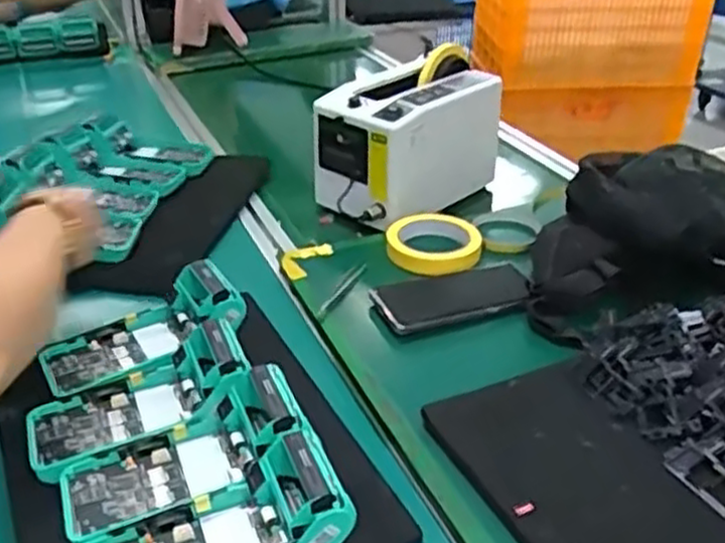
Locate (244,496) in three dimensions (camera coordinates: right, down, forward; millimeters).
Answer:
(-83, 157, 531)

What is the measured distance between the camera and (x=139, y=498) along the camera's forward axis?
538mm

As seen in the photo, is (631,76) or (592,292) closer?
(592,292)

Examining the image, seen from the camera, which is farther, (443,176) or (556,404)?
(443,176)

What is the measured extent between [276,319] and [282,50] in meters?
1.002

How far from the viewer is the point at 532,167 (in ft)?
4.118

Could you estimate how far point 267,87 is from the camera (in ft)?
5.554

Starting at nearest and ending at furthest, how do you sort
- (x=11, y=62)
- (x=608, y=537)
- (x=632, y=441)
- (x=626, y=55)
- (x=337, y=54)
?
(x=608, y=537)
(x=632, y=441)
(x=11, y=62)
(x=337, y=54)
(x=626, y=55)

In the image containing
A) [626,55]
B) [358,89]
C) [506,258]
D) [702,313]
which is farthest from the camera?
[626,55]

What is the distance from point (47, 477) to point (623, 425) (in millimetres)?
434

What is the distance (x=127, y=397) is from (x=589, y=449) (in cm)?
36.9

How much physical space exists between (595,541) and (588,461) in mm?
69

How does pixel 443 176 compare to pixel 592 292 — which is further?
pixel 443 176

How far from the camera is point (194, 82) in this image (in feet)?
5.284

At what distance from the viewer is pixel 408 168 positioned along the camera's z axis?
89.7 centimetres

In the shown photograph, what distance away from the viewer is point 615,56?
2.677 meters

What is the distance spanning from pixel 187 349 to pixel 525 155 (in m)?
0.779

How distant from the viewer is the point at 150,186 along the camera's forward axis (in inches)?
38.76

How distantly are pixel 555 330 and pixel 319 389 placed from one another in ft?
0.774

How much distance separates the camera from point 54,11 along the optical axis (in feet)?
5.681

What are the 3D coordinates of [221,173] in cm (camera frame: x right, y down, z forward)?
(-19.6, -13.6, 105.3)

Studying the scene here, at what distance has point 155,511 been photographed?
0.519 meters

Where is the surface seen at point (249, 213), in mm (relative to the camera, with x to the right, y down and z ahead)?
(-146, -74, 978)
